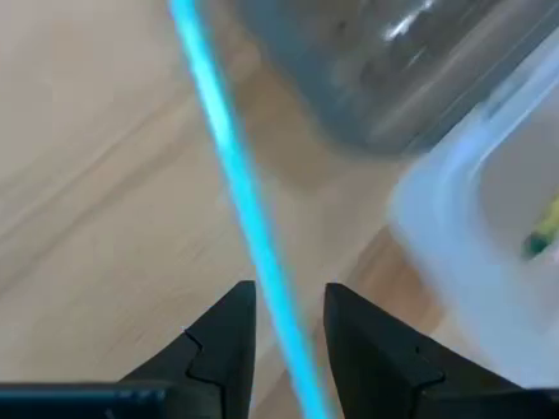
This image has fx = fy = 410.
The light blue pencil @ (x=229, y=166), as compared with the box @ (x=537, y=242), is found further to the left in the image.
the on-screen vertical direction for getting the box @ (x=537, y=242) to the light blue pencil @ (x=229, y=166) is up
